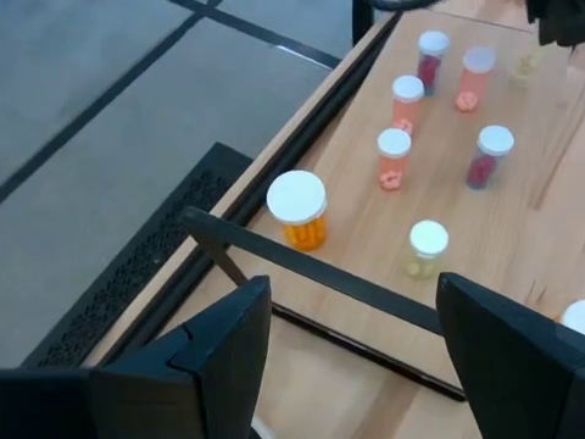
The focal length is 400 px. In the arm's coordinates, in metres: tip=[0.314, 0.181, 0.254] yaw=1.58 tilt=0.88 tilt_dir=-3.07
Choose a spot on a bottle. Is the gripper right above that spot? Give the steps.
Bottle: pixel (428, 237)
Going straight down, the gripper lands at: (355, 399)
Gap right in the image ≈ 0.057 m
Gap up in the image ≈ 0.094 m
Image right, in the arm's axes = (cos(yaw), sin(yaw)) = (cos(1.58), sin(1.58)) = (-0.009, 1.000)
Image up, in the arm's axes = (-sin(yaw), cos(yaw)) = (-1.000, -0.009)
Move = gap right × image right + gap up × image up = 0.057 × (-0.009, 1.000) + 0.094 × (-1.000, -0.009) = (-0.095, 0.056) m
Goal = tip + move = (0.314, 0.181) + (-0.095, 0.056) = (0.219, 0.237) m
Length of the move = √((-0.095)² + 0.056²) = 0.110 m
Lined up (within 0.02 m)? 0.110 ≥ 0.02, so no
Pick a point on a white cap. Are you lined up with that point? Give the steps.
White cap: pixel (295, 193)
Going straight down, the gripper lands at: (355, 399)
Gap right in the image ≈ -0.039 m
Gap up in the image ≈ 0.134 m
Image right, in the arm's axes = (cos(yaw), sin(yaw)) = (cos(1.58), sin(1.58)) = (-0.009, 1.000)
Image up, in the arm's axes = (-sin(yaw), cos(yaw)) = (-1.000, -0.009)
Move = gap right × image right + gap up × image up = -0.039 × (-0.009, 1.000) + 0.134 × (-1.000, -0.009) = (-0.134, -0.040) m
Goal = tip + move = (0.314, 0.181) + (-0.134, -0.040) = (0.180, 0.141) m
Length of the move = √((-0.134)² + (-0.040)²) = 0.140 m
Lined up (within 0.02 m)? 0.140 ≥ 0.02, so no
